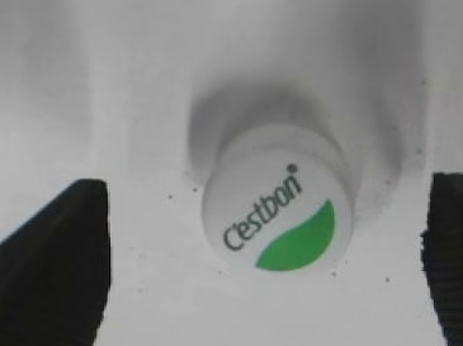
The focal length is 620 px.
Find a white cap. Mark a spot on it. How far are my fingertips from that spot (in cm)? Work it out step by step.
Where the fingertips would meet: pixel (269, 222), depth ≈ 12.1 cm
White cap: pixel (277, 203), depth ≈ 11.6 cm
Ahead = object depth − fingertip depth = 11.6 − 12.1 = -0.5 cm
Right of the fingertips ≈ 0.1 cm
Down from the fingertips ≈ -0.5 cm
Straight-line distance = √(ahead² + right² + down²) = √((-0.5)² + 0.1² + (-0.5)²) = 0.7 cm
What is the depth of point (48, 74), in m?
0.128
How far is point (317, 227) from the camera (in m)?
0.117
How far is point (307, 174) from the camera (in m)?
0.113
